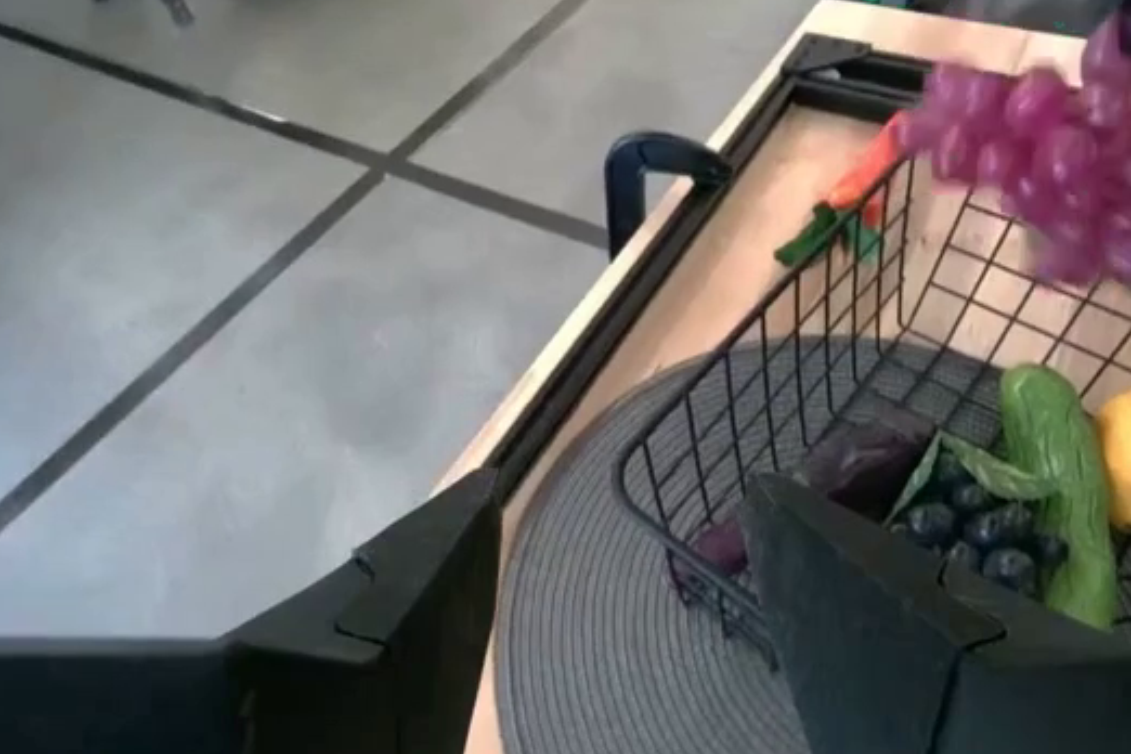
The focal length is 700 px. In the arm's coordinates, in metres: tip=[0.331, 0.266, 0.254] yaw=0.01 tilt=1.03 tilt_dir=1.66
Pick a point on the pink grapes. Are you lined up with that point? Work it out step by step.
Pink grapes: at (1064, 148)
Spot straight below the gripper: below the image
Gap right in the image ≈ 0.159 m
Gap up in the image ≈ 0.168 m
Image right, in the arm's axes = (cos(yaw), sin(yaw)) = (cos(0.01), sin(0.01)) = (1.000, 0.010)
Image up, in the arm's axes = (-sin(yaw), cos(yaw)) = (-0.010, 1.000)
Move = gap right × image right + gap up × image up = 0.159 × (1.000, 0.010) + 0.168 × (-0.010, 1.000) = (0.157, 0.170) m
Goal = tip + move = (0.331, 0.266) + (0.157, 0.170) = (0.488, 0.436) m
Distance to move = √(0.157² + 0.170²) = 0.231 m
Lined up (within 0.02 m)? 0.231 ≥ 0.02, so no
